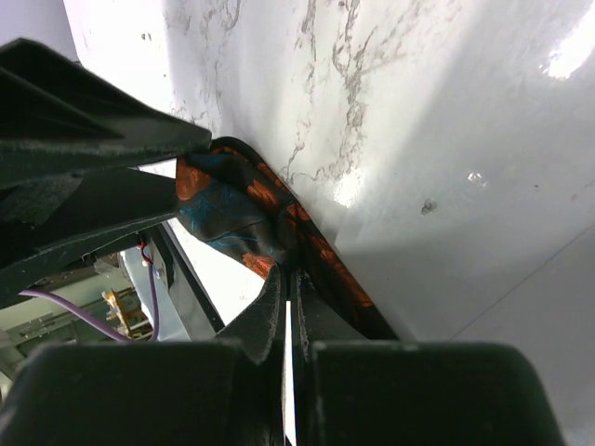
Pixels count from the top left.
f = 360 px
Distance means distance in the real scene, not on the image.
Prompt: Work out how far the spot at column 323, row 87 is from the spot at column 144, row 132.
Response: About 8 cm apart.

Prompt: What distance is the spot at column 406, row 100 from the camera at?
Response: Somewhere near 9 cm.

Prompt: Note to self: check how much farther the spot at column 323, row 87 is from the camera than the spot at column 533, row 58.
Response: 5 cm.

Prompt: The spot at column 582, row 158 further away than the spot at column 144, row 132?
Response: no

